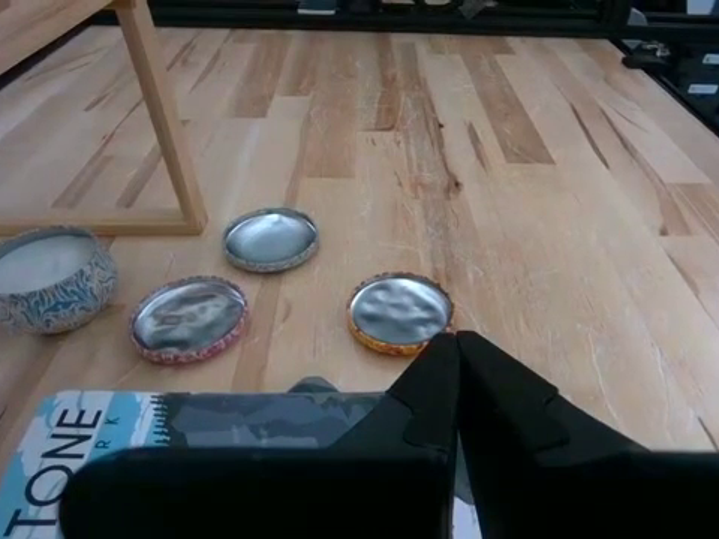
depth of the point at 198,250: 33.4 centimetres
distance the point at 668,104 to the point at 384,160: 34.0 centimetres
the point at 640,225 to the point at 686,295 straight line: 7.3 centimetres
